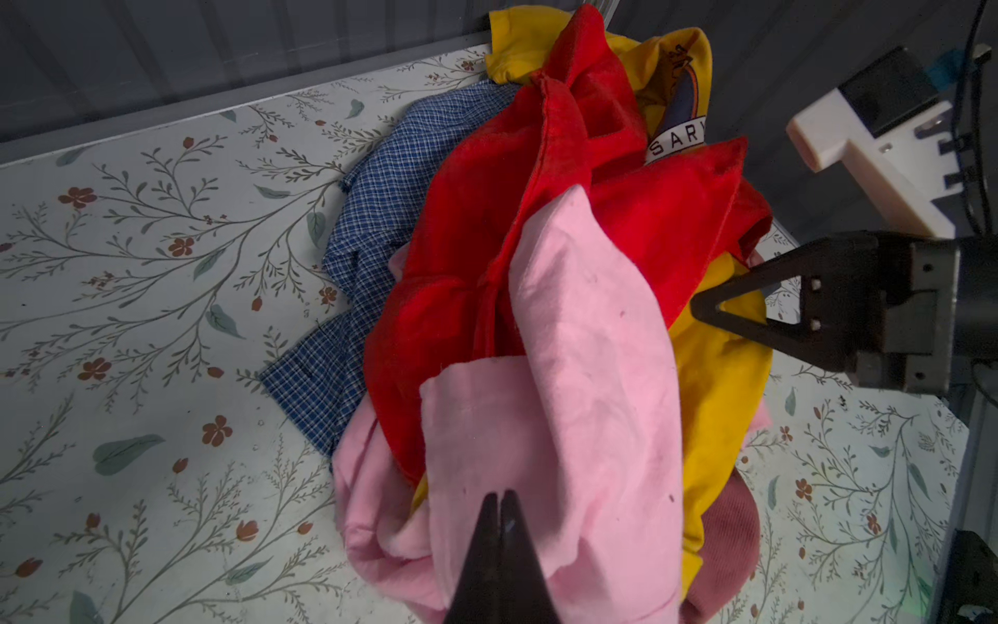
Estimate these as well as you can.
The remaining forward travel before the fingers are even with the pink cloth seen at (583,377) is 6 centimetres.
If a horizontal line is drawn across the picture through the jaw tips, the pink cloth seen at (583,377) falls above it.
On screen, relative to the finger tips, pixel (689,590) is lower.
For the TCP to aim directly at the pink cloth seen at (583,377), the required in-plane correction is 4 centimetres to the right and 0 centimetres up.
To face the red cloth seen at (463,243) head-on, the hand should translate 2 centimetres to the left and 2 centimetres up.
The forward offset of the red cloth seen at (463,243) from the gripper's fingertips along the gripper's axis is 16 centimetres.
